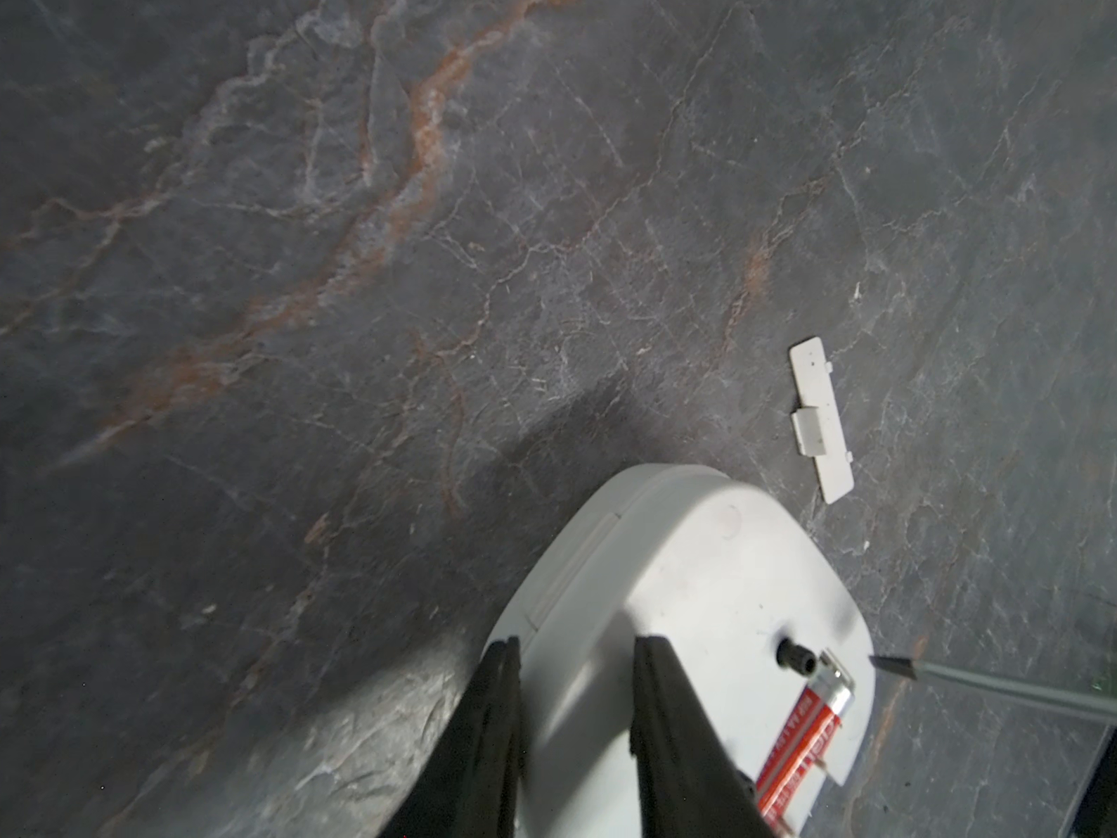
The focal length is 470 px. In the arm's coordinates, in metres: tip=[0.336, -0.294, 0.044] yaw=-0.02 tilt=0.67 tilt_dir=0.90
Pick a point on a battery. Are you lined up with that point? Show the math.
Battery: at (814, 719)
Where the gripper would land if it went straight down: (570, 671)
Error right in the image ≈ 0.072 m
Error up in the image ≈ -0.026 m
Image right, in the arm's axes = (cos(yaw), sin(yaw)) = (cos(-0.02), sin(-0.02)) = (1.000, -0.020)
Image up, in the arm's axes = (-sin(yaw), cos(yaw)) = (0.020, 1.000)
Move = error right × image right + error up × image up = 0.072 × (1.000, -0.020) + (-0.026) × (0.020, 1.000) = (0.071, -0.027) m
Goal = tip + move = (0.336, -0.294) + (0.071, -0.027) = (0.407, -0.321) m
Distance to move = √(0.071² + (-0.027)²) = 0.076 m
Lined up (within 0.02 m)? 0.076 ≥ 0.02, so no
